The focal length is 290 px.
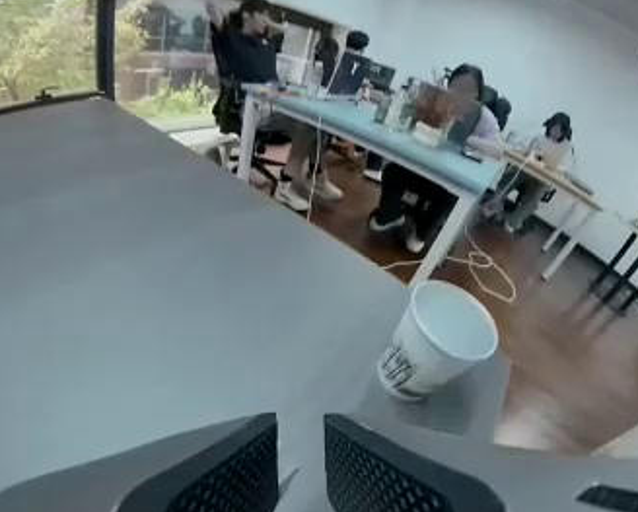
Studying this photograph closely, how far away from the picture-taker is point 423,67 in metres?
3.384

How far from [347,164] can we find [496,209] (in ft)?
5.607

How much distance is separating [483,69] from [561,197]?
1844mm

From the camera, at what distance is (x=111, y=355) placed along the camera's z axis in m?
0.202

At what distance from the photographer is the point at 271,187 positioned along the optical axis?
2.102 m

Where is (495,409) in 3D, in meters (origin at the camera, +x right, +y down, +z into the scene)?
(0.174, 0.149, 0.246)

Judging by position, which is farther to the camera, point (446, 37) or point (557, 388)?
point (446, 37)

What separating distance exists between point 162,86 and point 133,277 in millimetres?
2471

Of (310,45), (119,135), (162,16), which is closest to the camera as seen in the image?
(119,135)

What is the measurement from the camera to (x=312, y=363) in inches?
9.80

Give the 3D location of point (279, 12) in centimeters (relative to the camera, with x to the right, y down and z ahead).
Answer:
(-36.9, -244.9, 246.3)

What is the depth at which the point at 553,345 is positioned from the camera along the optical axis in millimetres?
1577

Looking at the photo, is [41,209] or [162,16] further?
[162,16]

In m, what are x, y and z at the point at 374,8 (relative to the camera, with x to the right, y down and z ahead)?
(0.738, -3.151, 3.113)

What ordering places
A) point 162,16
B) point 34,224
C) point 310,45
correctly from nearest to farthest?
point 34,224
point 162,16
point 310,45

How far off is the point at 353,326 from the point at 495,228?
3050mm

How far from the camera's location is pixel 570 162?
2435 millimetres

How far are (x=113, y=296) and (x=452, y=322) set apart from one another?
312 mm

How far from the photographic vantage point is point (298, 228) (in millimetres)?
410

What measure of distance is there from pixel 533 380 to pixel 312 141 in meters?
1.827

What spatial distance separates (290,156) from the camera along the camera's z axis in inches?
69.92

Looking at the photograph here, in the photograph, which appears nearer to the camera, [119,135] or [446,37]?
[119,135]

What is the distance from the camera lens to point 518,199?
112.84 inches
